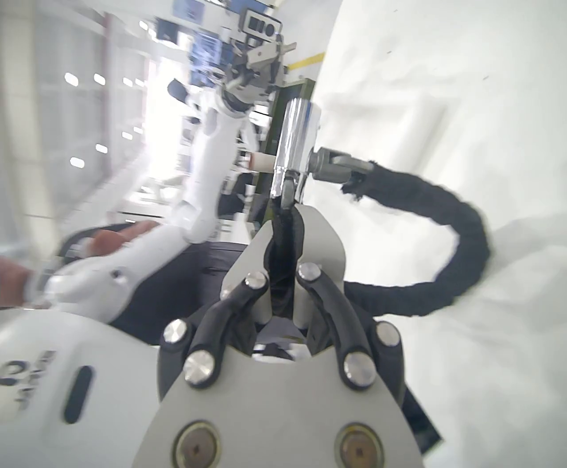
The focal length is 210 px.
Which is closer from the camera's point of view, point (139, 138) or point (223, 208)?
point (223, 208)

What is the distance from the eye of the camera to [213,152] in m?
0.472

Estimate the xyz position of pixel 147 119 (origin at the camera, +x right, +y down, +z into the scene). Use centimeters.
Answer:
(-333.1, -261.0, 507.4)

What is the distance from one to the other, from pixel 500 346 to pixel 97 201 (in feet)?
20.957

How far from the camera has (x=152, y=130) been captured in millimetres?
5163

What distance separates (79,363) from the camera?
25.1cm

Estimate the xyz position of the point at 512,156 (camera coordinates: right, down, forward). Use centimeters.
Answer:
(22.0, -6.6, 18.6)

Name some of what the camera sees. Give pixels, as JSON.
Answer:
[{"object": "black chain", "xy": [471, 237]}, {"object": "chrome cylinder", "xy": [295, 142]}]

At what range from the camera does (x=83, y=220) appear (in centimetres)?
446.2

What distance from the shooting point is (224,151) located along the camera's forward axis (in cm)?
47.7

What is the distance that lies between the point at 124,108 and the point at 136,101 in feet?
1.108

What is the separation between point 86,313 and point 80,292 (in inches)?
1.60

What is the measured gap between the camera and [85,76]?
157.47 inches

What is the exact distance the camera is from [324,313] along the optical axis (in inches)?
2.91

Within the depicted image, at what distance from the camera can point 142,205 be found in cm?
513.9

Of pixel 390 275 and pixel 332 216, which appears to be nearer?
pixel 390 275

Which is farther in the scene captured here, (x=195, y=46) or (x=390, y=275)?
(x=195, y=46)

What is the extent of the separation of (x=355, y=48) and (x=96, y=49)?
21.000 feet
